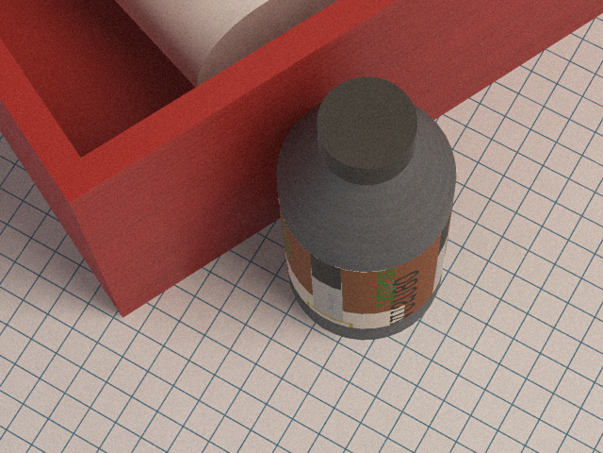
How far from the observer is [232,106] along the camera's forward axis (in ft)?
1.65

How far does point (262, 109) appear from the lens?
518 mm

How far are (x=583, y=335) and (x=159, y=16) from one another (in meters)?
0.19

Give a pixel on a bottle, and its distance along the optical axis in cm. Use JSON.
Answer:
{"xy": [366, 209], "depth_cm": 49.7}

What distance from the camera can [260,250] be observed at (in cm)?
61.0

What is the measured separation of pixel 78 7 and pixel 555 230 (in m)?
0.21

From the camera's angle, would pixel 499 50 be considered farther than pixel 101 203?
Yes

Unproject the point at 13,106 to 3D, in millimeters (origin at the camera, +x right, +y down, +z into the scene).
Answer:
(-89, -37, 501)

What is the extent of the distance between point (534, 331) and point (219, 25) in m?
0.16

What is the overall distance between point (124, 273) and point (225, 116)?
0.286 ft

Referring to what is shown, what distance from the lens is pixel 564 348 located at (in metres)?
0.59

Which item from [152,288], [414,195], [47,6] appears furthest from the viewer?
[47,6]

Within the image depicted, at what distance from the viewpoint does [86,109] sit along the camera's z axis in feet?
2.06

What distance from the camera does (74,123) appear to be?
0.63 meters

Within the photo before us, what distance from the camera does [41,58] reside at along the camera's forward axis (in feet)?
2.09

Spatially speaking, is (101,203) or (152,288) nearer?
(101,203)

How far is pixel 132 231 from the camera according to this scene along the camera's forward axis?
53.8cm

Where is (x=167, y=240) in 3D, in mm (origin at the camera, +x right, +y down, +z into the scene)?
(-47, 5, 563)
